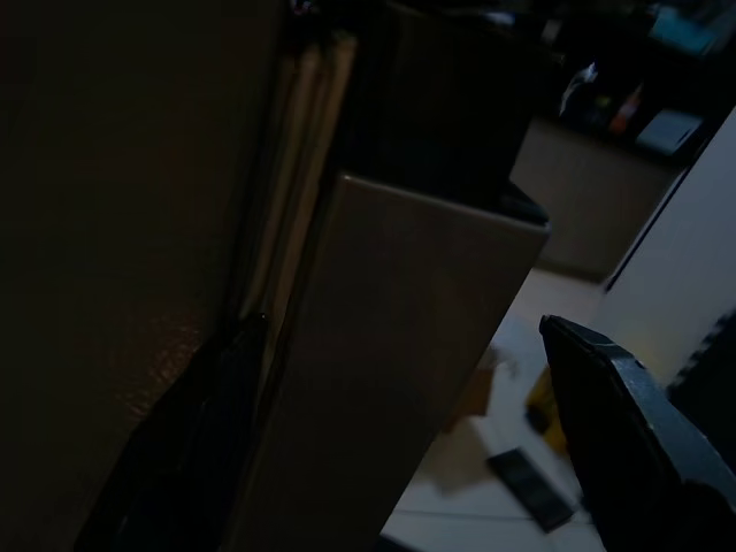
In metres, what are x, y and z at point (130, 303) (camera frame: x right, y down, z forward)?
(-0.048, 0.006, 0.092)

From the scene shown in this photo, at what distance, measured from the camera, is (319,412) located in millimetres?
106

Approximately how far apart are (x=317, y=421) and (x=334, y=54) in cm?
7.7

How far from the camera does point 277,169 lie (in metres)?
0.083

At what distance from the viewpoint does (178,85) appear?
0.074 m

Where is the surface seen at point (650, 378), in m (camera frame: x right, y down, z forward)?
(0.047, 0.018, 0.078)

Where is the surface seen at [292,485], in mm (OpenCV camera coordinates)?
(-20, 53, 118)

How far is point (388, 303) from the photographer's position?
0.301ft

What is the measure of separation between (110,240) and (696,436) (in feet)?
0.329

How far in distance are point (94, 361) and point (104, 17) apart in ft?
0.213

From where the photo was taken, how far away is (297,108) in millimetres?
78

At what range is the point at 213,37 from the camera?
72 mm

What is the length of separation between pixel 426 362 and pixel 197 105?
6.6 centimetres

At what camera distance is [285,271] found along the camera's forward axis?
0.090m

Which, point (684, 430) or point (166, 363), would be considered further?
point (166, 363)

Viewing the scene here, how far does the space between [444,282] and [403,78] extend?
0.038 metres

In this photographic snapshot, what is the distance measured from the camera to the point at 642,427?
2.75 inches

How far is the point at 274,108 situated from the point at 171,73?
0.054 ft

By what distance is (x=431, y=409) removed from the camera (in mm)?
108
